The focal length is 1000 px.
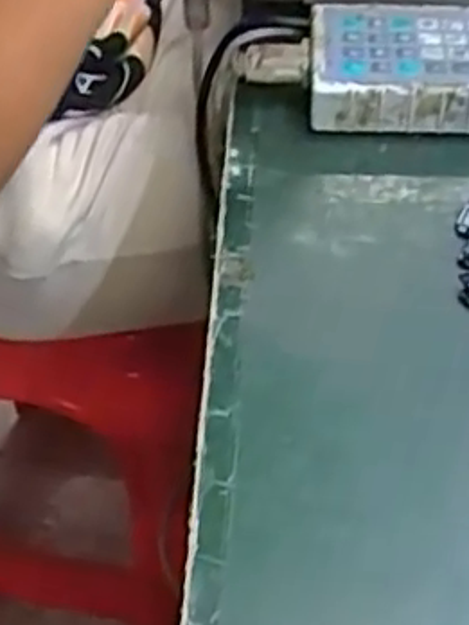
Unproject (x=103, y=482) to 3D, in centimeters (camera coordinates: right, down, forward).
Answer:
(-16.1, 20.9, 123.4)

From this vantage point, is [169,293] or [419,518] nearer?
[419,518]

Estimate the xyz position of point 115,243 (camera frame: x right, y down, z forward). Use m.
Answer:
(-0.084, -0.049, 0.719)

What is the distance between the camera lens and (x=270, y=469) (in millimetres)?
386

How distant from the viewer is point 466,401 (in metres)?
0.411

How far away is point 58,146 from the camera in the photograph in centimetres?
74.3

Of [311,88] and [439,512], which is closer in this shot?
[439,512]

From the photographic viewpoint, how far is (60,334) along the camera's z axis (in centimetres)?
83.3

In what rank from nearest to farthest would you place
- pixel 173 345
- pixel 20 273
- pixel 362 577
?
pixel 362 577 < pixel 20 273 < pixel 173 345

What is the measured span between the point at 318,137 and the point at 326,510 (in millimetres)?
241

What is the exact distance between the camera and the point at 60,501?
1.243 metres

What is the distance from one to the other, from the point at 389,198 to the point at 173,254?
23.8 cm

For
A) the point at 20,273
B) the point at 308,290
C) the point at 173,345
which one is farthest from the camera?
the point at 173,345

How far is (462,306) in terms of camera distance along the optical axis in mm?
449

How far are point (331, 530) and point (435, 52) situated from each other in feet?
0.997

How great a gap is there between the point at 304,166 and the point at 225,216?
5.8 cm

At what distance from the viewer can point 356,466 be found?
38.8 centimetres

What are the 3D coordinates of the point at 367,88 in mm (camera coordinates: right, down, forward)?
(70, -118, 531)

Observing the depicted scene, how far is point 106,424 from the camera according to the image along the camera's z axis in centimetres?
88.8

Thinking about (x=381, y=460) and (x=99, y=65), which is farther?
(x=99, y=65)

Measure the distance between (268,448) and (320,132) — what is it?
0.709ft

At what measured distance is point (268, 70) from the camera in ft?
1.851

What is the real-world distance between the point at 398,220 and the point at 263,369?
0.120m
